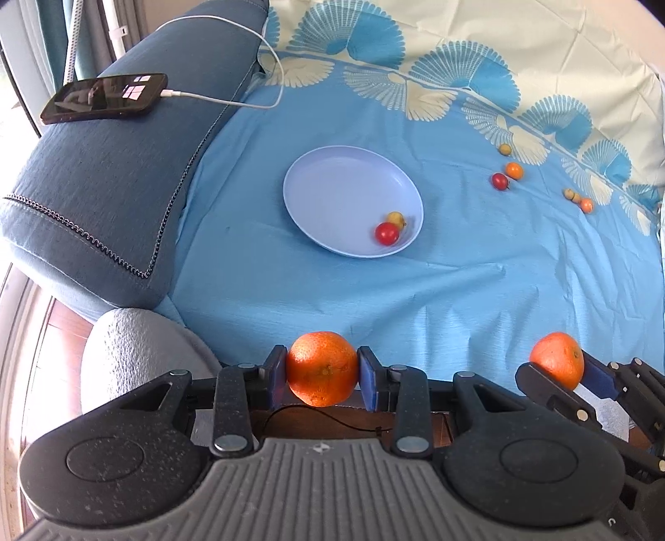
When the point at x=356, y=378 and the point at x=171, y=303 are compared by camera distance, the farther is the point at x=171, y=303.
Along the camera's viewing axis, the point at x=157, y=51 is 0.300 m out.
The camera is separated from the point at x=368, y=390 by 0.113 m.
The camera depth at the point at x=113, y=279 is 0.242 m.
Out of the point at x=250, y=277 and the point at x=330, y=161, the one further from the camera is the point at x=330, y=161.
